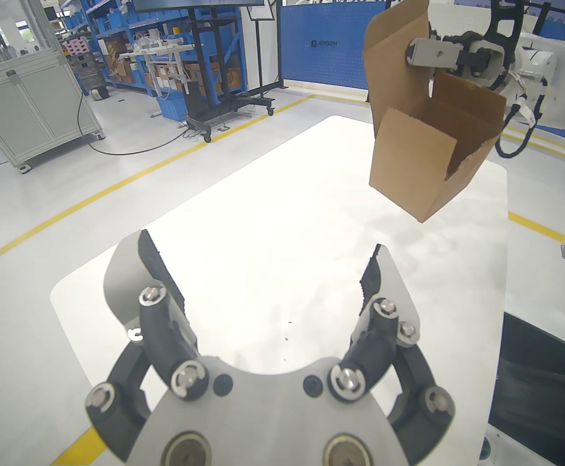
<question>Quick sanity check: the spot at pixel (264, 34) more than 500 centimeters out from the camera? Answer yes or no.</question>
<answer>no</answer>
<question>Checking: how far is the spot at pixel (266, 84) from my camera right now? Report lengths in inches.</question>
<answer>131.8</answer>
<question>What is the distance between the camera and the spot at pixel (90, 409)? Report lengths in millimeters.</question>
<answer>58</answer>
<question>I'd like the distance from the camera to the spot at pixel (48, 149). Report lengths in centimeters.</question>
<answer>209.9</answer>
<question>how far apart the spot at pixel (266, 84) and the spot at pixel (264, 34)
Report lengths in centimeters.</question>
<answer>63.3</answer>
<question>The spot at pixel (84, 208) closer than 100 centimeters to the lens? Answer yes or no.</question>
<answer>no</answer>
